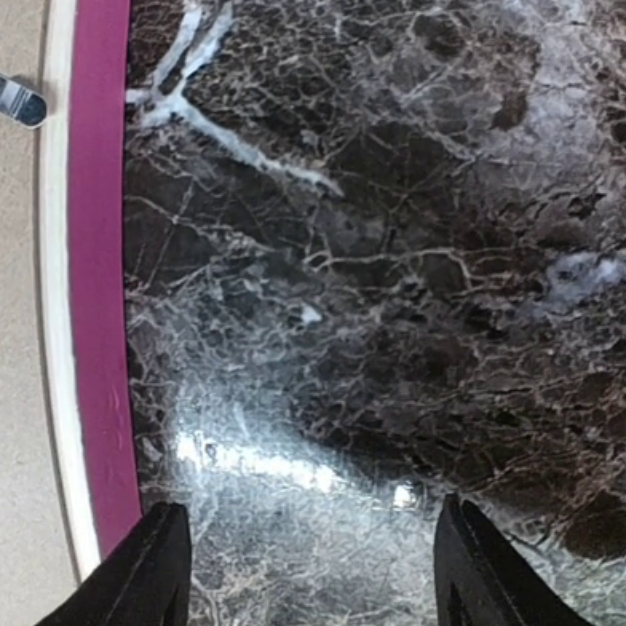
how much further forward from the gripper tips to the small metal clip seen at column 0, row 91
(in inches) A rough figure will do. 2 inches.
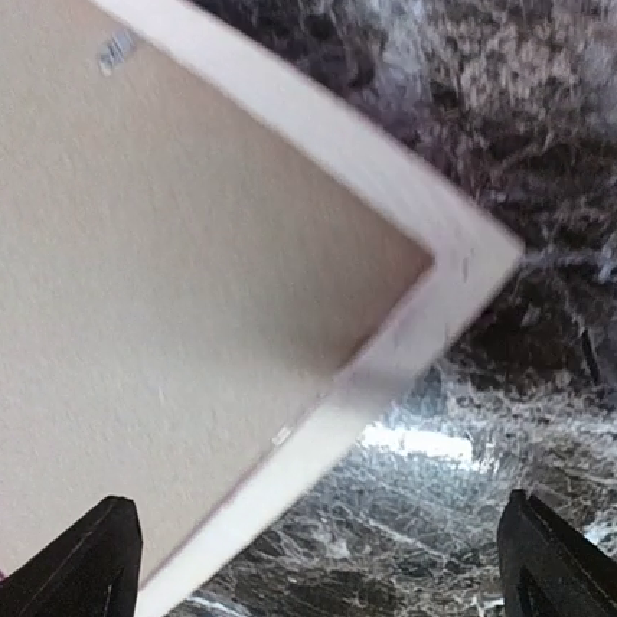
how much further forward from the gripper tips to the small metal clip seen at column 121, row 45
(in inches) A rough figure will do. 4 inches.
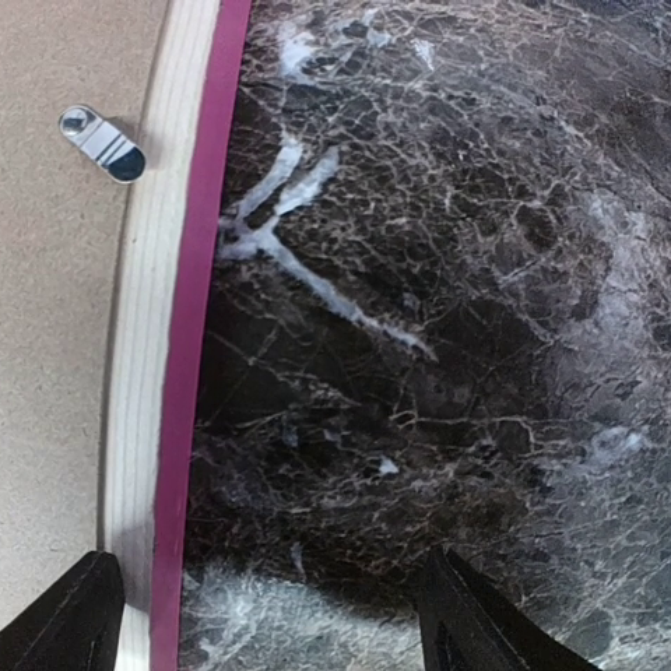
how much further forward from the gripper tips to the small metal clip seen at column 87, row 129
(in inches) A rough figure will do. 2 inches.
